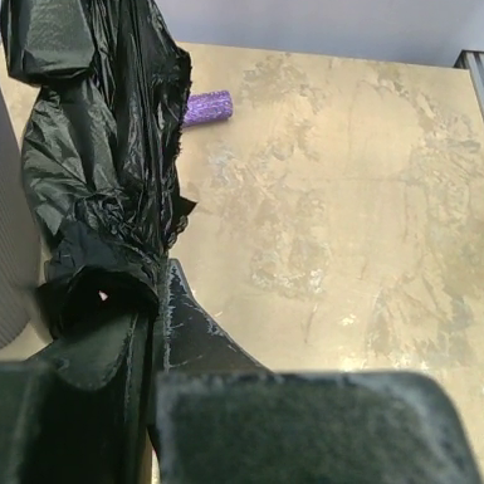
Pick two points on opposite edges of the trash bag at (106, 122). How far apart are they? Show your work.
True span ≈ 5.6 cm
Edges: (25, 133), (185, 112)
Span in pixels = sqrt((185 - 25)^2 + (133 - 112)^2) = 161 px
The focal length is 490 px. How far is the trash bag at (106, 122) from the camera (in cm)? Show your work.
Distance from the camera = focal length * true span / span in pixels = 490 * 5.6 / 161 = 17.0 cm
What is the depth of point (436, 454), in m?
0.031
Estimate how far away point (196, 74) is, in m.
0.709
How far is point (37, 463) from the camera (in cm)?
3.6
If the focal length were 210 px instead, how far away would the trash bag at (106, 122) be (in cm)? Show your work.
Distance from the camera = focal length * true span / span in pixels = 210 * 5.6 / 161 = 7.3 cm
